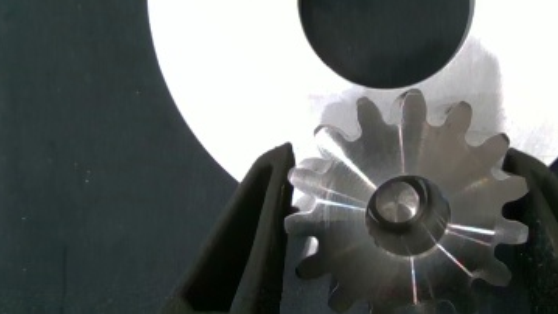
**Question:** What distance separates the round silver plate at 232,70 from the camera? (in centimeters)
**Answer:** 15.3 cm

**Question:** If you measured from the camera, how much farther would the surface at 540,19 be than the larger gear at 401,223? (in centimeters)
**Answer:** 3.9 cm

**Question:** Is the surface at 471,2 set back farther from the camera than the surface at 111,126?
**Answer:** no

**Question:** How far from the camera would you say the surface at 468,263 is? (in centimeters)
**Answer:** 9.5 cm

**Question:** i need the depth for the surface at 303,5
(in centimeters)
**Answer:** 15.3 cm

